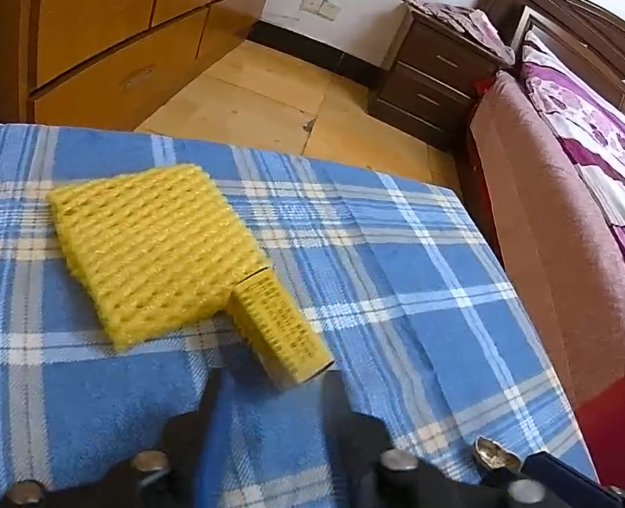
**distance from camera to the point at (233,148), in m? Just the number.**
0.244

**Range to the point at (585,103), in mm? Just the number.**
1460

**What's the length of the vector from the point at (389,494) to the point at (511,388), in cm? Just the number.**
16.0

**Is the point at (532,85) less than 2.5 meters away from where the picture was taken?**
Yep.

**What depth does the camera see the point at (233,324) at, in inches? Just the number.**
6.5

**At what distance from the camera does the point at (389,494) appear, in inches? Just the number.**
2.9

